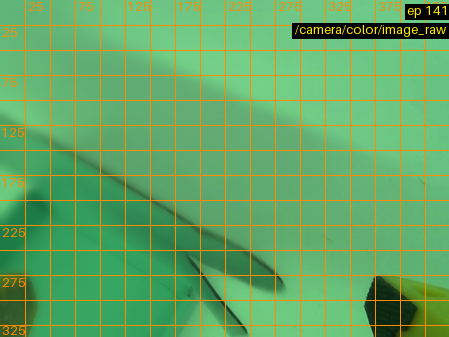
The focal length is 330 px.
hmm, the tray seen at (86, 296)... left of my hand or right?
Left.

